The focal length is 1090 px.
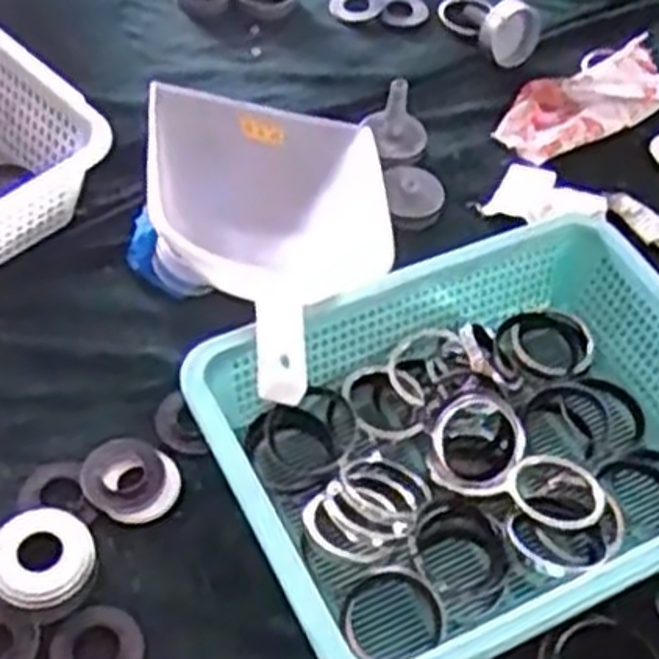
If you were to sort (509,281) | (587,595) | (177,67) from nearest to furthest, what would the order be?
(587,595), (509,281), (177,67)

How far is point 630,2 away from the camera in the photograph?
1130mm

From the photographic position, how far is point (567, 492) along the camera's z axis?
0.791m

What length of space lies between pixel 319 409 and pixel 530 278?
0.196m

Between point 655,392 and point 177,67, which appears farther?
point 177,67

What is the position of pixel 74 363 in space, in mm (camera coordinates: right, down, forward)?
(-202, 26, 862)

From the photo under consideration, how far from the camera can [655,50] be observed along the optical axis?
107.2cm

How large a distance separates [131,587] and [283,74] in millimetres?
536

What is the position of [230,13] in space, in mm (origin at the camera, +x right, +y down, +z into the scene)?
(-101, -322, 1088)

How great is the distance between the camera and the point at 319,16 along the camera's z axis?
3.628 ft

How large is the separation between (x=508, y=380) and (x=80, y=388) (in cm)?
33.0

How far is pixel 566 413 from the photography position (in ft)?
2.718

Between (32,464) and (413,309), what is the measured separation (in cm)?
30.1

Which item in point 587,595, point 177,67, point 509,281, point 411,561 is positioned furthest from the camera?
point 177,67

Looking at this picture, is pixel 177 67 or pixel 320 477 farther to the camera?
pixel 177 67

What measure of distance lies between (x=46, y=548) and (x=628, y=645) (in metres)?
0.385

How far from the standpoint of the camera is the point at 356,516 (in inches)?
30.00

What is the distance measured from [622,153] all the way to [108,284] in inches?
19.33

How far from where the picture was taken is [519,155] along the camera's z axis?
39.73 inches

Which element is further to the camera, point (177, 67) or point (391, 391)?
point (177, 67)

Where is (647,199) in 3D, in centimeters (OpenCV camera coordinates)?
(29.1, -12.0, 99.2)

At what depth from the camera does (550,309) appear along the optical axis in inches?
34.06

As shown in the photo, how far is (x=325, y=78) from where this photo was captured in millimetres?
1047
